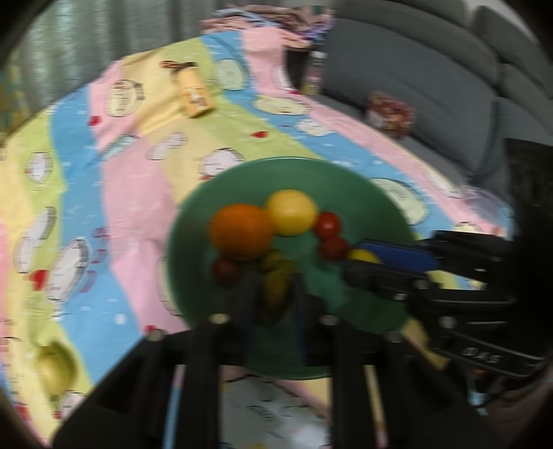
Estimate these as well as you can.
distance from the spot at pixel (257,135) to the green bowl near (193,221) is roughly 26.2 centimetres
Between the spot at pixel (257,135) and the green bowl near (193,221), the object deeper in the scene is the spot at pixel (257,135).
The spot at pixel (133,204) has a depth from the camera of 25.8 centimetres.
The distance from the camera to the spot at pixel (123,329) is 16.6 centimetres.
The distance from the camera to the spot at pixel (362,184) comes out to 20.5 centimetres.
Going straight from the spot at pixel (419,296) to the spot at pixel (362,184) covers 14.6 centimetres.
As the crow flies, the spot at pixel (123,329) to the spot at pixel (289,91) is 72.9 centimetres.
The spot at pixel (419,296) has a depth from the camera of 8.2 centimetres.
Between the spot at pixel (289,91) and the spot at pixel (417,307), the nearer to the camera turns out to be the spot at pixel (417,307).
